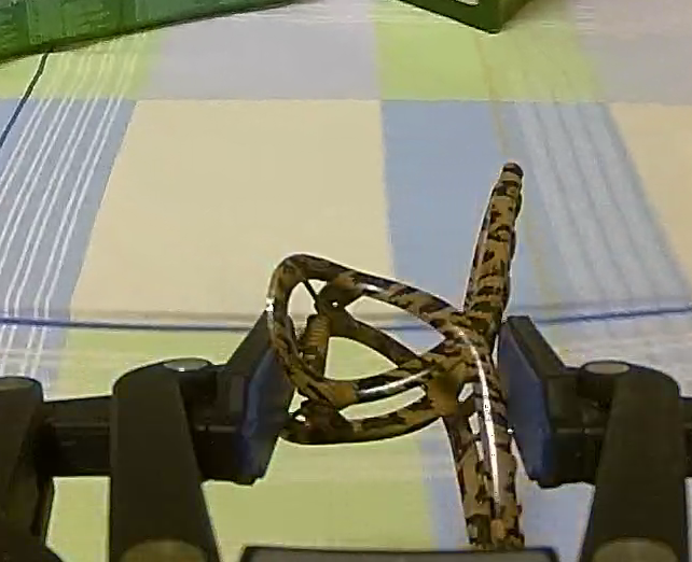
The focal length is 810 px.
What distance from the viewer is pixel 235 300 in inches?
13.86

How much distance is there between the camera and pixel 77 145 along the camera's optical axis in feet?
1.376

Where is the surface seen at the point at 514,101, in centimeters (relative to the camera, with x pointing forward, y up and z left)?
(47.1, 10.8, -10.2)

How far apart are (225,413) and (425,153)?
1.114ft

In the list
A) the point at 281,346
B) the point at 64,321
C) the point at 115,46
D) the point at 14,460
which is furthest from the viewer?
the point at 115,46

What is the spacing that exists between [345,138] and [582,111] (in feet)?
0.491

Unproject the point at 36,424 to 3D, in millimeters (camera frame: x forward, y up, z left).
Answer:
(91, -18, 37)

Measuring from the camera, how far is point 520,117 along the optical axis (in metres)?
0.459

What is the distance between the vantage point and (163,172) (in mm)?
407

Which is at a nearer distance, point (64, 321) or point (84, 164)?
point (64, 321)

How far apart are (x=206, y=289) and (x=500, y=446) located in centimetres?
24.3

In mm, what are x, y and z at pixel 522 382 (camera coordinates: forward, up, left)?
(121, -16, -27)

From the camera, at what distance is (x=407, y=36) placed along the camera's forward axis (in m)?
0.518

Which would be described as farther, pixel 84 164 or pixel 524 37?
pixel 524 37

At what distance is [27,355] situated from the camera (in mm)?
322

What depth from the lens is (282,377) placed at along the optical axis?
0.130 m

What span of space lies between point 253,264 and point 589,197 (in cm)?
17.9

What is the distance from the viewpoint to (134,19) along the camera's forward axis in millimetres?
490

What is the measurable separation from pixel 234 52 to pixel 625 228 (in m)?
0.263

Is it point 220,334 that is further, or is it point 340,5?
point 340,5

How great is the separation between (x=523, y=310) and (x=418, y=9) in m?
0.282

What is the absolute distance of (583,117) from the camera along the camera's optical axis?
0.462 metres

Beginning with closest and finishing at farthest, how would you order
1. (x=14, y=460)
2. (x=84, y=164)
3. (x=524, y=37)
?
(x=14, y=460) < (x=84, y=164) < (x=524, y=37)
